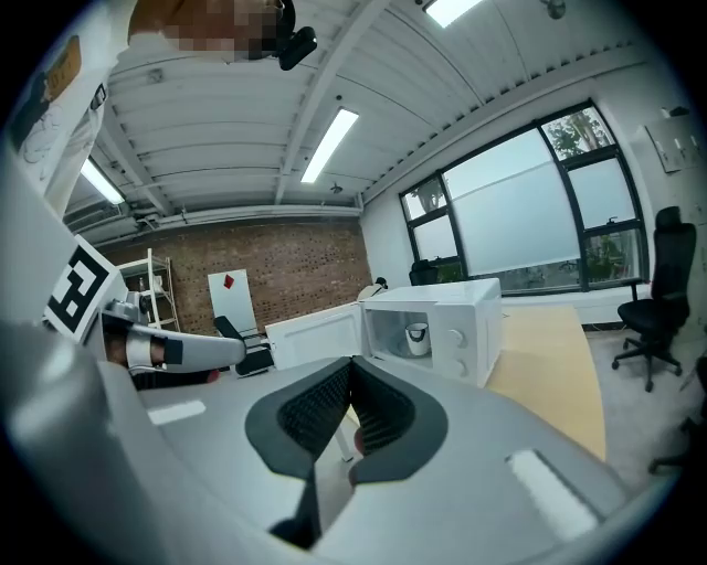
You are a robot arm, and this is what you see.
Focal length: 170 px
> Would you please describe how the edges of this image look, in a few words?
Dark corners with curved fisheye distortion.
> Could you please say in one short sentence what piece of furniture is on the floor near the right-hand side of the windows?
A black office chair is on the floor next to the windows.
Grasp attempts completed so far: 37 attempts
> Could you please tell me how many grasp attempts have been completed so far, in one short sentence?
So far, 37 grasp attempts have been completed.
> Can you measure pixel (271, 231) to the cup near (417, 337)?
The 3D distance between pixel (271, 231) and the cup near (417, 337) comes to 3.22 m.
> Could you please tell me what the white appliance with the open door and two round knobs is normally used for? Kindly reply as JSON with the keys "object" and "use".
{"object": "microwave oven", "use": "heating food and drinks"}
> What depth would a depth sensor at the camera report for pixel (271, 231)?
Along the camera's viewing axis, pixel (271, 231) is 2.94 m out.
